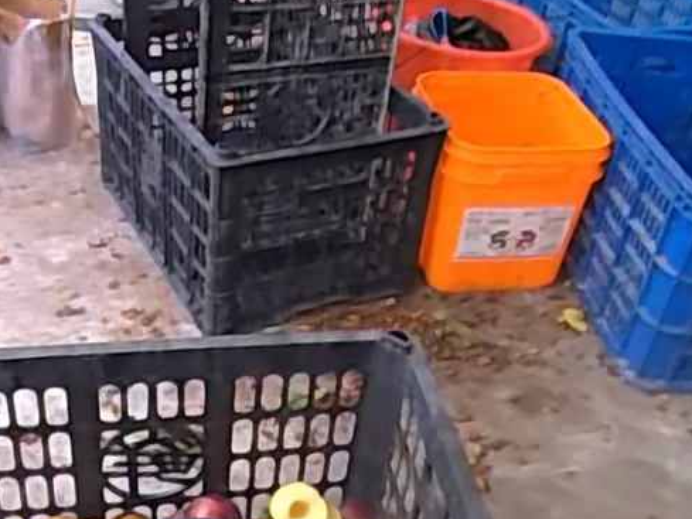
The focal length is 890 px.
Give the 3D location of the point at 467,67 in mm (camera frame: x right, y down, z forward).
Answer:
(198, -313, 1463)

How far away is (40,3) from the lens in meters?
1.479

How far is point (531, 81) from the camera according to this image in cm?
142.0

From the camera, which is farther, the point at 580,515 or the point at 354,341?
the point at 580,515

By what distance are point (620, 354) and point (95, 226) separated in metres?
0.805

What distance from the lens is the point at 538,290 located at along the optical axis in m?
1.376

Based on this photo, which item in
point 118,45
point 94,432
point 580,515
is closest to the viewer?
point 94,432

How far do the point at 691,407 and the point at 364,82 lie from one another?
620mm

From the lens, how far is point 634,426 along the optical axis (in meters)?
1.177

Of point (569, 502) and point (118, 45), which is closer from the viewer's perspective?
point (569, 502)

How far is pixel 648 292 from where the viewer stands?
1187 mm

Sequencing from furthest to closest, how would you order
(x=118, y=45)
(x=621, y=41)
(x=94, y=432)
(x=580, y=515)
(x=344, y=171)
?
(x=621, y=41) > (x=118, y=45) > (x=344, y=171) > (x=580, y=515) > (x=94, y=432)

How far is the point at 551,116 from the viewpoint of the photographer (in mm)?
1418

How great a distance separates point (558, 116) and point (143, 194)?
654 mm

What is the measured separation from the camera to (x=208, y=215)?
1.117 metres

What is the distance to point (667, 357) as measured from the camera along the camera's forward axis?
1.214 metres

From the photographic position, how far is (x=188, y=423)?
829 millimetres

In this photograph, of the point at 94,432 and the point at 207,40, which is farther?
the point at 207,40

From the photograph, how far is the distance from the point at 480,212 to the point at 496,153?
0.085 meters

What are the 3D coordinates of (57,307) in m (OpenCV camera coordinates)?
(-0.399, 0.066, 1.222)

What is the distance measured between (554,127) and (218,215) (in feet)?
1.953

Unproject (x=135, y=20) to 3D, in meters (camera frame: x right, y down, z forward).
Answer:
(-0.329, -0.373, 1.382)

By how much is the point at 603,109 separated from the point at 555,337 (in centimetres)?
33.6
